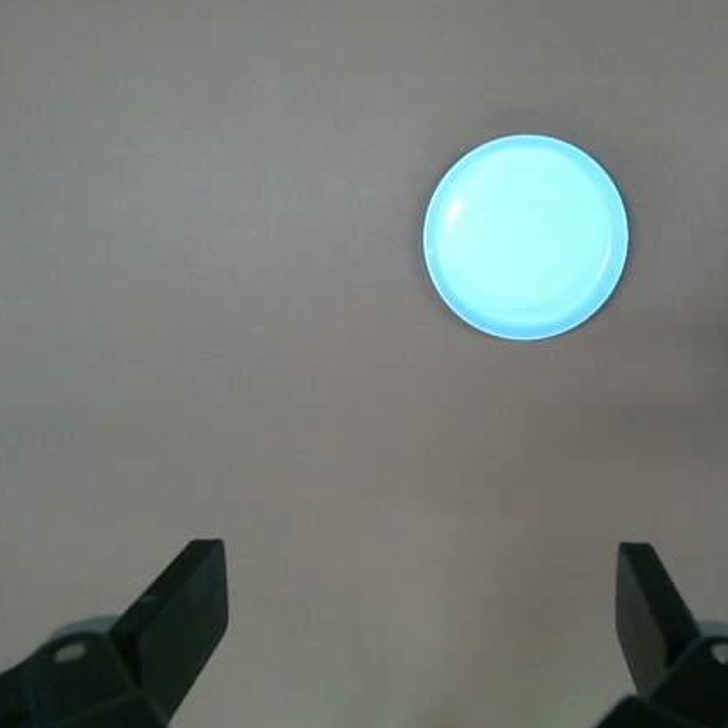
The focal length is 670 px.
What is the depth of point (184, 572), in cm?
13.2
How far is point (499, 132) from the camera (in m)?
0.615
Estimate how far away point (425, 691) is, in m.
0.690
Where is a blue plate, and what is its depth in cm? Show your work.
Pixel: (528, 226)
Edge pixels: (453, 309), (597, 165)
Size in pixels = √((597 - 453)² + (309 - 165)²) = 204 px
Actual size ≈ 18.5 cm
Depth = focal length × actual size / size in pixels = 670 × 18.5 / 204 = 60.8 cm
